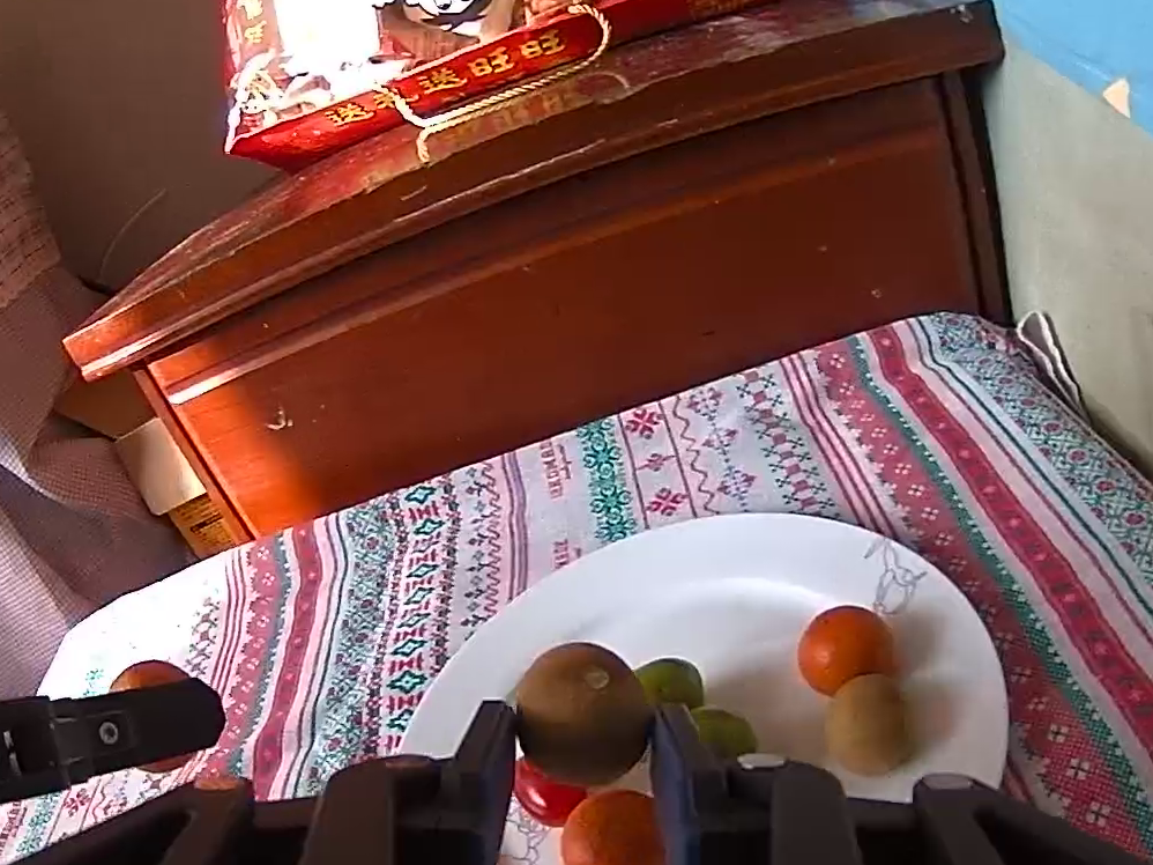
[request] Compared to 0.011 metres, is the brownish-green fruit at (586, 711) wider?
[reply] yes
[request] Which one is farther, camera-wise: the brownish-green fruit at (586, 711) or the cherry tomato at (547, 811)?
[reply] cherry tomato
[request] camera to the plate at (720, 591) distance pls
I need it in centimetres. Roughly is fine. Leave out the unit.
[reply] 31
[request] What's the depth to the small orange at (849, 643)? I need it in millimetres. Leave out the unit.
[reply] 244
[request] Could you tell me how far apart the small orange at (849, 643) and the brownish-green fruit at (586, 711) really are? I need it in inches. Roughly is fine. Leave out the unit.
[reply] 5
